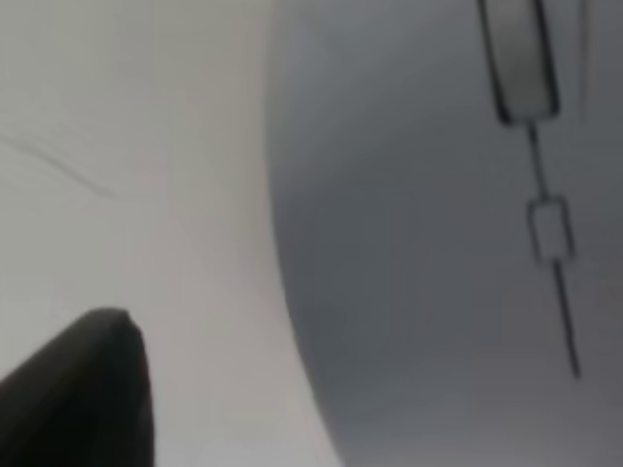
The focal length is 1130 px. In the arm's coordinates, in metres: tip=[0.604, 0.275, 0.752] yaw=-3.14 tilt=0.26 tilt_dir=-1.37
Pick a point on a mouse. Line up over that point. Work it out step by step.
Mouse: at (552, 179)
Spot straight below the gripper: (507, 350)
Offset right in the picture ≈ 0.005 m
Offset up in the picture ≈ 0.019 m
Picture right, in the arm's axes = (cos(yaw), sin(yaw)) = (cos(-3.14), sin(-3.14)) = (-1.000, -0.002)
Picture up, in the arm's axes = (-sin(yaw), cos(yaw)) = (0.002, -1.000)
Move = offset right × picture right + offset up × picture up = 0.005 × (-1.000, -0.002) + 0.019 × (0.002, -1.000) = (-0.005, -0.019) m
New position = tip + move = (0.604, 0.275) + (-0.005, -0.019) = (0.599, 0.256) m
Length of the move = √((-0.005)² + (-0.019)²) = 0.01965 m
Lined up before the move (within 0.02 m)? 0.01965 < 0.02, so yes
